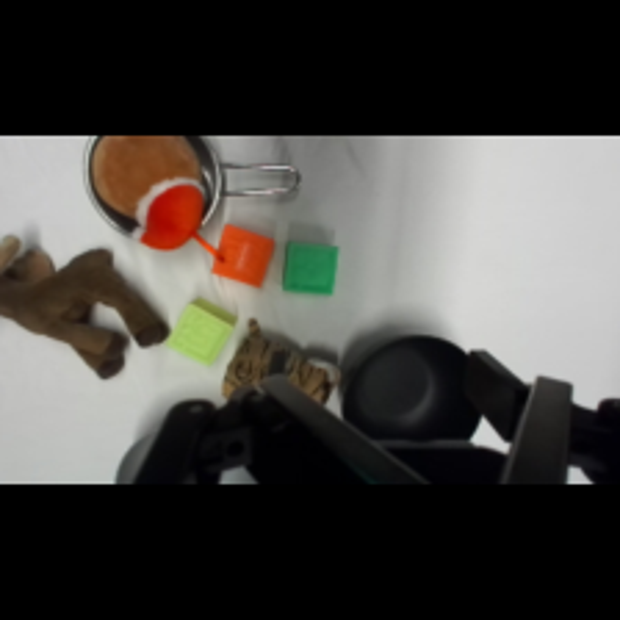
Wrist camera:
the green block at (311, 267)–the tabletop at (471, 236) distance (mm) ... 217
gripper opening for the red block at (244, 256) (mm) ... 52
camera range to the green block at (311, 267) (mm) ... 382
